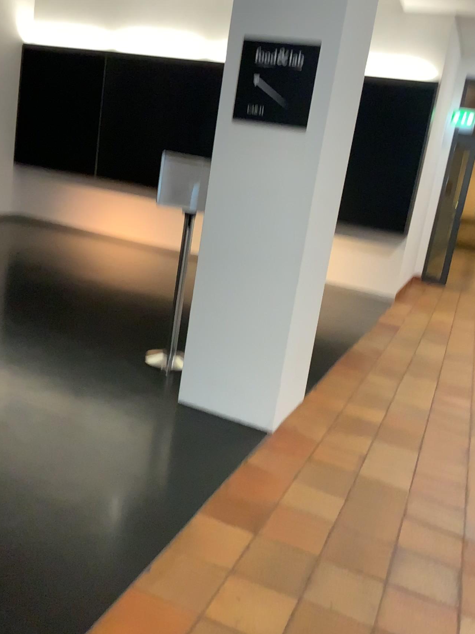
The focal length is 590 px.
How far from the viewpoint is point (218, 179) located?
3072mm

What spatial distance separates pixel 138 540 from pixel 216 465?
2.07 ft

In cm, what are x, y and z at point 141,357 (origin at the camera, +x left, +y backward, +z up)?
(62, -383, -26)

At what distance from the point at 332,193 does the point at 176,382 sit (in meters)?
1.41

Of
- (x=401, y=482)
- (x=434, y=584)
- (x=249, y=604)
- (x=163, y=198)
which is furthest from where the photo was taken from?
(x=163, y=198)

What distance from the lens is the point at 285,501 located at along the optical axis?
96.9 inches

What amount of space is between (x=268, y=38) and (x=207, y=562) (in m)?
2.34

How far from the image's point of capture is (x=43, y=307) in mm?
4450

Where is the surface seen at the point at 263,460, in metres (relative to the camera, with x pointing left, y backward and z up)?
(-0.12, -2.77, -0.66)

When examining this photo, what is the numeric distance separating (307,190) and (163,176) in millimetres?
1248

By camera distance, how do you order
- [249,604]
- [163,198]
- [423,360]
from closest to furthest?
1. [249,604]
2. [163,198]
3. [423,360]

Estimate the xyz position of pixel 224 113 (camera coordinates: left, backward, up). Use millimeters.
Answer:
(68, -2990, 1043)

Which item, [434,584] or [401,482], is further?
[401,482]

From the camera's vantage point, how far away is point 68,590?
1822mm

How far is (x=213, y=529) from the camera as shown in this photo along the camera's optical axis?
2.23 m

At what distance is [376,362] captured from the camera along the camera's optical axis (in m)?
4.40

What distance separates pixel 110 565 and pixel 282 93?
2192 mm

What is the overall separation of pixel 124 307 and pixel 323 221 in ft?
7.36

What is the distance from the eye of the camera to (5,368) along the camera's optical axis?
10.9ft

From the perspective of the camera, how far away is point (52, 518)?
2.13 m

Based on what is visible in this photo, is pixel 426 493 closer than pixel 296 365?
Yes

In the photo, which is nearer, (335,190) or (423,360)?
(335,190)

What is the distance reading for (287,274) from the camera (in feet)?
9.92
